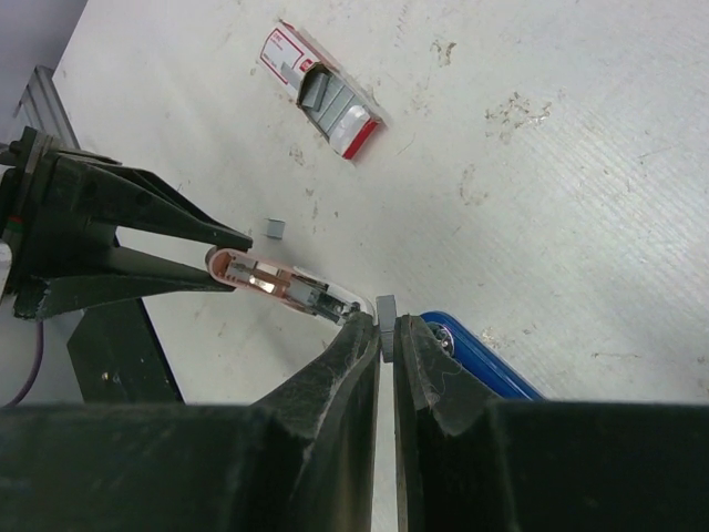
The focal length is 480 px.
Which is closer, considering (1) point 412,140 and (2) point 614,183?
(2) point 614,183

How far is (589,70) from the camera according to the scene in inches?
9.53

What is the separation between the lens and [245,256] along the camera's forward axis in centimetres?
31.1

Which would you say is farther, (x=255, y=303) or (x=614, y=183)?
(x=255, y=303)

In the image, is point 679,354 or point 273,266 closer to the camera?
point 679,354

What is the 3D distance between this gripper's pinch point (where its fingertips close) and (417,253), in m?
0.15

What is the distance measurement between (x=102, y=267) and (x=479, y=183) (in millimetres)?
208

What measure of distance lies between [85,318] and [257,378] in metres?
0.28

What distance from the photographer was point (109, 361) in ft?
1.67

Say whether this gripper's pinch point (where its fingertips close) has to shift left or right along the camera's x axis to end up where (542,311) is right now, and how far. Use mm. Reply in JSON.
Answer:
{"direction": "right", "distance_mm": 89}

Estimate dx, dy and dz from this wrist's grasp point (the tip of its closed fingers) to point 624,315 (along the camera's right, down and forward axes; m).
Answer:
(0.120, 0.006, 0.072)

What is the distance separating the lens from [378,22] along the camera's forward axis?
335 millimetres

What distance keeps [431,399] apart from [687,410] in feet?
0.16

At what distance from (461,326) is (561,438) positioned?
247 millimetres

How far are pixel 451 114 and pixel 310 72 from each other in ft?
0.38

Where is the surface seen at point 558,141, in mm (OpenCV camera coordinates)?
(110, -67, 249)

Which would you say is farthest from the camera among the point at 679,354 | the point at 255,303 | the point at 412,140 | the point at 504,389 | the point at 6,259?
the point at 255,303

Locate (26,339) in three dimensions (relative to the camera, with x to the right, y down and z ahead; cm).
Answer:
(-41.6, 9.4, 64.4)

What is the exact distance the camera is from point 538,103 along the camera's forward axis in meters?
0.26

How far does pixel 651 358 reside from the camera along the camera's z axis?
0.21 m

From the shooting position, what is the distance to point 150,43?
1.746 feet

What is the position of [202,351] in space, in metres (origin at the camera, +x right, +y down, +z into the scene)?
(-0.128, 0.073, 0.421)

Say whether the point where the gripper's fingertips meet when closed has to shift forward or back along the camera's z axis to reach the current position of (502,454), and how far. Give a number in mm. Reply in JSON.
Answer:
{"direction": "back", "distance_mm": 116}

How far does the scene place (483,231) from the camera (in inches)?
10.67

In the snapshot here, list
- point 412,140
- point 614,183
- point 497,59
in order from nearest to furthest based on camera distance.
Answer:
point 614,183 < point 497,59 < point 412,140

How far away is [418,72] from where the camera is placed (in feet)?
1.02

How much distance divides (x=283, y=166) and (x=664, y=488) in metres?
0.37
